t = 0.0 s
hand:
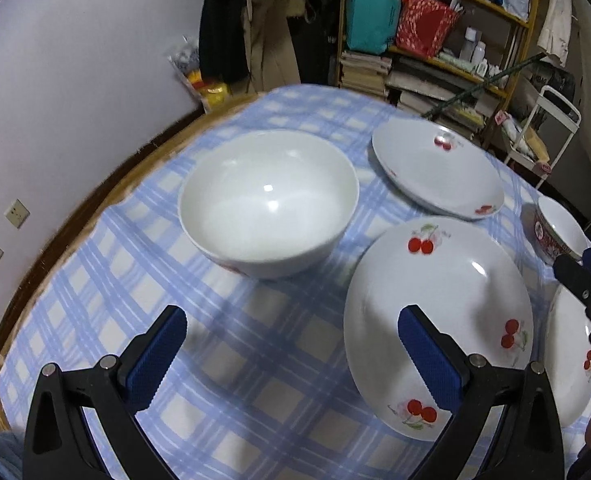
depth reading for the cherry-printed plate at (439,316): 18 cm.
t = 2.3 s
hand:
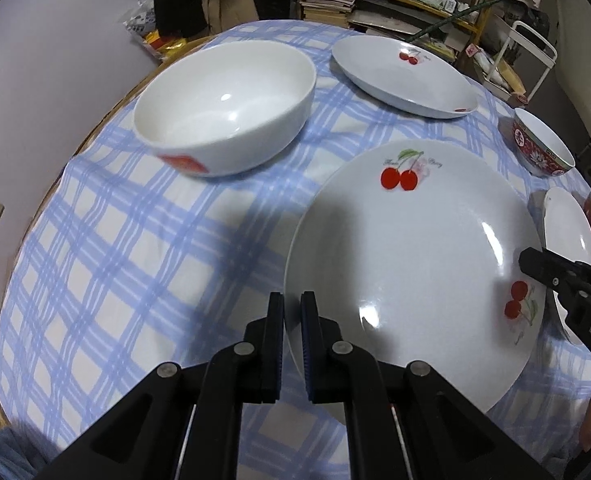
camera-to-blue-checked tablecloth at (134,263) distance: 16 cm.
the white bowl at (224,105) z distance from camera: 20 cm.
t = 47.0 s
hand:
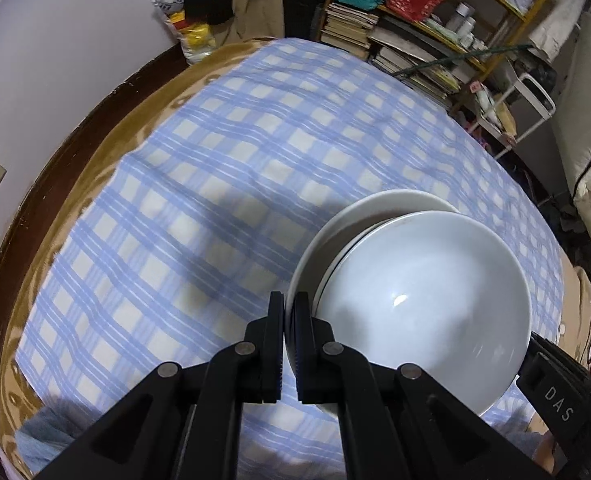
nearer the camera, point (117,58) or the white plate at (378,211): The white plate at (378,211).
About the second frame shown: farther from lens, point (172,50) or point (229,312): Point (172,50).
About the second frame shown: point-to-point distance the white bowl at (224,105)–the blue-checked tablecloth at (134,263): 16 cm.
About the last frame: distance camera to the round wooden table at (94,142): 73 cm.
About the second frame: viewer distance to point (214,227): 17 cm.
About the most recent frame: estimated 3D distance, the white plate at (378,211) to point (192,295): 19 cm.
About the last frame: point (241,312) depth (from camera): 24 cm.
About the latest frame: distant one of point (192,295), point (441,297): Point (192,295).
